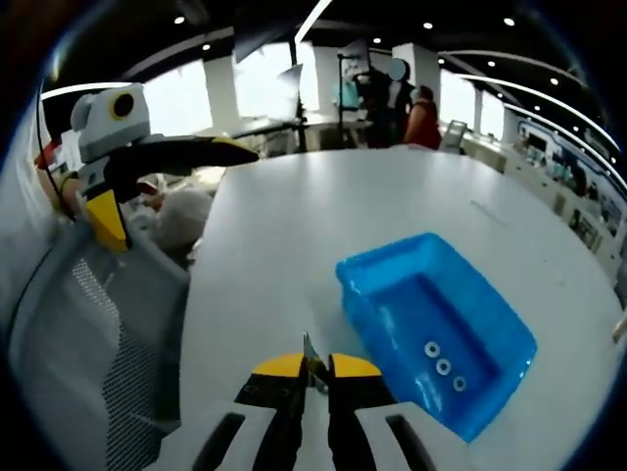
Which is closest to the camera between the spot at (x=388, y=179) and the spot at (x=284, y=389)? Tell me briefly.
Closer: the spot at (x=284, y=389)
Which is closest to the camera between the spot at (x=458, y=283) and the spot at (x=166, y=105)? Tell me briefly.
Closer: the spot at (x=458, y=283)
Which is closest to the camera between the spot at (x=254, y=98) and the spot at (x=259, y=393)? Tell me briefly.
Closer: the spot at (x=259, y=393)
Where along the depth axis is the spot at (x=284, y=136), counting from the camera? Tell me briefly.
Close to 196.2 centimeters.
